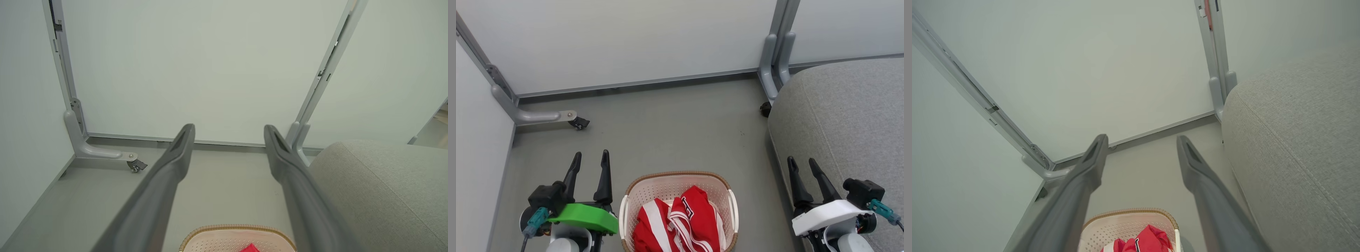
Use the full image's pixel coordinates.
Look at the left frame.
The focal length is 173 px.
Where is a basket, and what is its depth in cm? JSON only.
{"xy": [237, 236], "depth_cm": 45.7}
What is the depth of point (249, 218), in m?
0.628
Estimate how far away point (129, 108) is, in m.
0.693
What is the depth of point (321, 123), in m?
0.910
